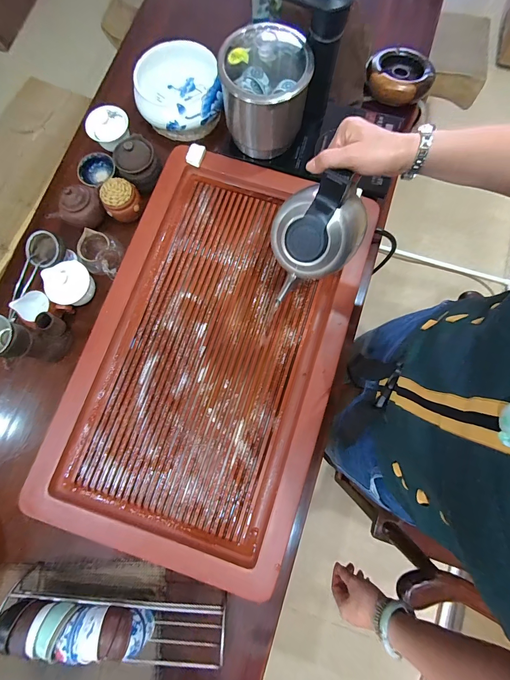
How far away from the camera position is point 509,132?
31.9 centimetres

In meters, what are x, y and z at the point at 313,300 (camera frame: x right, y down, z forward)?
(0.118, -0.079, 0.589)

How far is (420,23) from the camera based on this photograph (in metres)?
0.90

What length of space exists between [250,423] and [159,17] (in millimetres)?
1509

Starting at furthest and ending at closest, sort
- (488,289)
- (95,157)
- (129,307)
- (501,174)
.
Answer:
1. (488,289)
2. (95,157)
3. (129,307)
4. (501,174)

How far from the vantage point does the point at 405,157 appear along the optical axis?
0.34 meters

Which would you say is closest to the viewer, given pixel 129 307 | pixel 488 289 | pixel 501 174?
pixel 501 174

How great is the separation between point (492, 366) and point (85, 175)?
816 millimetres

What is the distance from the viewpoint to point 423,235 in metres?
1.39

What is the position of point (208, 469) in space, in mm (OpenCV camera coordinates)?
(-86, 239, 539)

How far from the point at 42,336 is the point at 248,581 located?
57.7cm

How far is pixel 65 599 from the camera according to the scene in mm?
490

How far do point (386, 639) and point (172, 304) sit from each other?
24.63 inches

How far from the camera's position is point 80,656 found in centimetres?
43.8

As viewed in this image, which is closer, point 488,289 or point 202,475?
point 202,475

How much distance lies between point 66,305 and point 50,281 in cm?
5.2

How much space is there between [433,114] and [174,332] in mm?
1985

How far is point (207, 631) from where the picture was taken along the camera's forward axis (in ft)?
1.67

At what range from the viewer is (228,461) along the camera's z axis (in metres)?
0.54

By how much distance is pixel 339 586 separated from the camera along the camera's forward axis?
51.5cm

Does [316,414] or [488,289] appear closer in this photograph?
[316,414]

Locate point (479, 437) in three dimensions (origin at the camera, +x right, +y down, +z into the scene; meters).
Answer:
(0.149, 0.065, 0.194)
